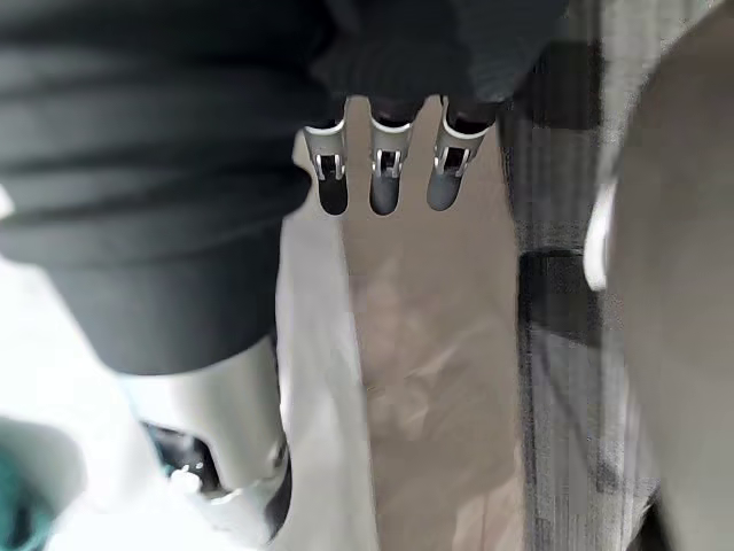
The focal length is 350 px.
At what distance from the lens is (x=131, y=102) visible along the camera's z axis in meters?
0.041

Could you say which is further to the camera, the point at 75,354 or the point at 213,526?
the point at 75,354

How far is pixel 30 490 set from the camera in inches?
5.86

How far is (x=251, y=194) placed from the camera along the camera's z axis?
0.178 feet

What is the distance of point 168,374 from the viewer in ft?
0.198

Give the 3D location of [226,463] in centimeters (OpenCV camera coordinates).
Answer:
(-2.6, 3.4, 6.8)

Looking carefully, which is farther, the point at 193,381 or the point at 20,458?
the point at 20,458

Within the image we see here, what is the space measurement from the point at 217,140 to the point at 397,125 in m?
0.089

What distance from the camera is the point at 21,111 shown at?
41 millimetres

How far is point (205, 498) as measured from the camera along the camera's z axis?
0.225 ft

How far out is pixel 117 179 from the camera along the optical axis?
4.6 cm

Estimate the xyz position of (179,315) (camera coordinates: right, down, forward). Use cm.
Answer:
(-2.9, 0.4, 5.7)

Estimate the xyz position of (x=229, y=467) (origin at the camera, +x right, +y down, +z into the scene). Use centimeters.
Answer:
(-2.5, 3.5, 6.8)

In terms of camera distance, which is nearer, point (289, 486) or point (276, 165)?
point (276, 165)

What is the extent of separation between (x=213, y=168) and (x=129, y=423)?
16.2cm

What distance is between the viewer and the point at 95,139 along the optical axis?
0.043m

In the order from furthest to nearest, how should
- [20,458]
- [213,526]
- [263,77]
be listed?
1. [20,458]
2. [213,526]
3. [263,77]

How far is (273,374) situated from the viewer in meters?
0.073

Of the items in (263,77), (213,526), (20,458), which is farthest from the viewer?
(20,458)

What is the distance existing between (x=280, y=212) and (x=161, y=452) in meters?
0.051

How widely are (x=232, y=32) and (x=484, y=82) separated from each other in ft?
0.151
